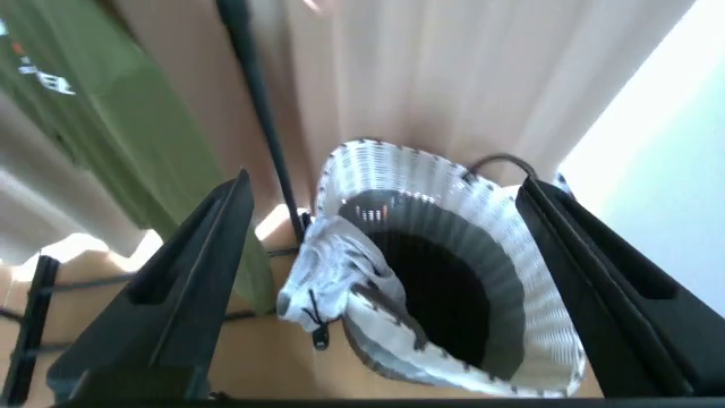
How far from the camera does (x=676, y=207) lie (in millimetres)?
791

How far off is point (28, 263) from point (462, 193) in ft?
3.763

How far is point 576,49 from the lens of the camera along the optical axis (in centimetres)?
72.7

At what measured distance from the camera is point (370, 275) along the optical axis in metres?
0.529

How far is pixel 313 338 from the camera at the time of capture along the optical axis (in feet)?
3.033

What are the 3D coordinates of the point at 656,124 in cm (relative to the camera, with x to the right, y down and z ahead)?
(64.6, -17.8, 79.2)

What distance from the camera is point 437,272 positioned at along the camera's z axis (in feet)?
3.002

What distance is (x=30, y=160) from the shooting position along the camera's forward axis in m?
0.661

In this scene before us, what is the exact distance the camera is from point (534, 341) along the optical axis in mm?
634

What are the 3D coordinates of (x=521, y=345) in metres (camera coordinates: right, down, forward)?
(0.291, 0.255, 0.663)

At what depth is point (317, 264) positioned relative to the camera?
20.31 inches

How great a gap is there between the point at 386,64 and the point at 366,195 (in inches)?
11.26

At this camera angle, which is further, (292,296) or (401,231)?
(401,231)

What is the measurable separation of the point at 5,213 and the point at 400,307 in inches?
30.97

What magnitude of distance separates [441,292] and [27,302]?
1.061 m

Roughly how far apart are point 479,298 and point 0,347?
1.171m

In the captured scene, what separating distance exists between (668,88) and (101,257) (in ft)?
4.683

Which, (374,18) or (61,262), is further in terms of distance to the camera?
(61,262)

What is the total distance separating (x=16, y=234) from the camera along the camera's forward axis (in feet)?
2.421

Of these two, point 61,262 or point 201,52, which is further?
point 61,262

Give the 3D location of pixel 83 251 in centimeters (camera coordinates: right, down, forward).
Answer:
(-76.6, 12.6, 98.8)
